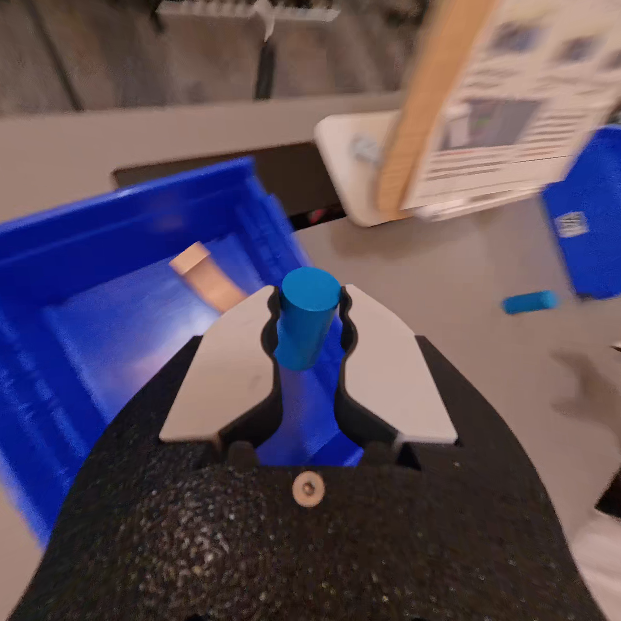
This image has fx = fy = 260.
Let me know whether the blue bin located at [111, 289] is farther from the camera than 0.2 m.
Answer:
Yes
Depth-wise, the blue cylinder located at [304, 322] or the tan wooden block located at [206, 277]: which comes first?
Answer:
blue cylinder
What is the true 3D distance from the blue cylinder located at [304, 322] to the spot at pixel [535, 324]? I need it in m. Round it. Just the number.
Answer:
0.52
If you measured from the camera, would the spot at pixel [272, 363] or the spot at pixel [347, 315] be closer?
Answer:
spot at pixel [272, 363]
